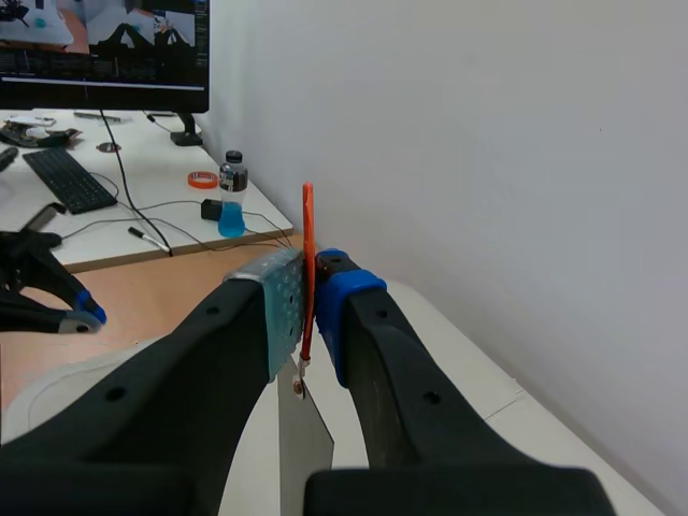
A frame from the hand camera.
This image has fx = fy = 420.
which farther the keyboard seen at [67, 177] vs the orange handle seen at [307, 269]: The keyboard.
